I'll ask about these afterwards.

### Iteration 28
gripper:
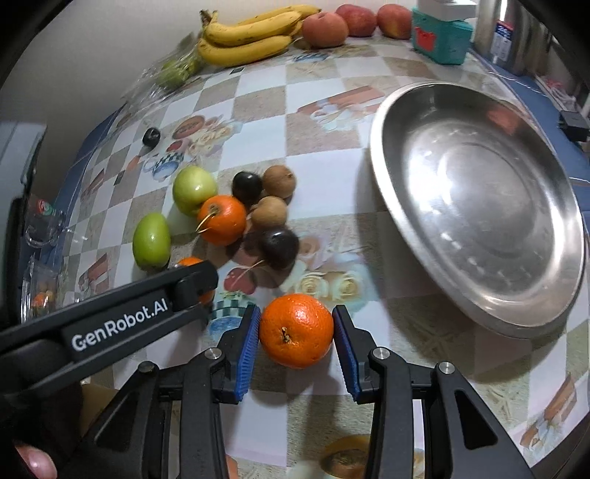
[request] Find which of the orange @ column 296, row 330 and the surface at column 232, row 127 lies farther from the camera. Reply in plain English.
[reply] The surface at column 232, row 127 is more distant.

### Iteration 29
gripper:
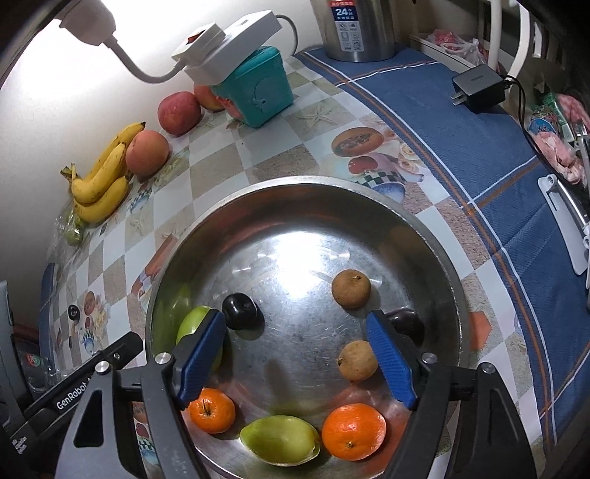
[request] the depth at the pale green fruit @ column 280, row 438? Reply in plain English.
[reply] Approximately 104 mm.
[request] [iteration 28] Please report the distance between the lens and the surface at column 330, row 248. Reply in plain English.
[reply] About 154 mm.
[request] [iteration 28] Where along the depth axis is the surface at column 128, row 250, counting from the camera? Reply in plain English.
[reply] It's 203 mm away.
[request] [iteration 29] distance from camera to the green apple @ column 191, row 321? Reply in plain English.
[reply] Roughly 151 mm from the viewpoint.
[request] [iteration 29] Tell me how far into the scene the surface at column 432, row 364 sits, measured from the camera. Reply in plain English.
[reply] It's about 61 mm away.
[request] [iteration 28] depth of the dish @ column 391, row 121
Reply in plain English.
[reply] Roughly 144 mm.
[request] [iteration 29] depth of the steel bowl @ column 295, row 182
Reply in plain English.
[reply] It's roughly 158 mm from the lens.
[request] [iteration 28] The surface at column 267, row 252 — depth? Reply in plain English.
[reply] I'd say 142 mm.
